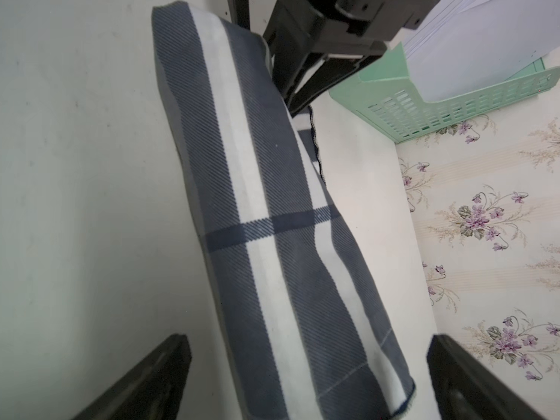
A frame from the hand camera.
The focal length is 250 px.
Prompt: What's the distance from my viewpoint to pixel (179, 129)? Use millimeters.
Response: 117 mm.

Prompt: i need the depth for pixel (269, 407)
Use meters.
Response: 0.100 m.

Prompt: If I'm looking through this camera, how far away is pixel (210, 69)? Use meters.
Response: 0.114 m.

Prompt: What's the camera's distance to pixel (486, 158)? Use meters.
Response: 0.481 m.

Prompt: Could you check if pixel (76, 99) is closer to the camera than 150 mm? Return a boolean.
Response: True

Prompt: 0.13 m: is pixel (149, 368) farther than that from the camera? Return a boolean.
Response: False

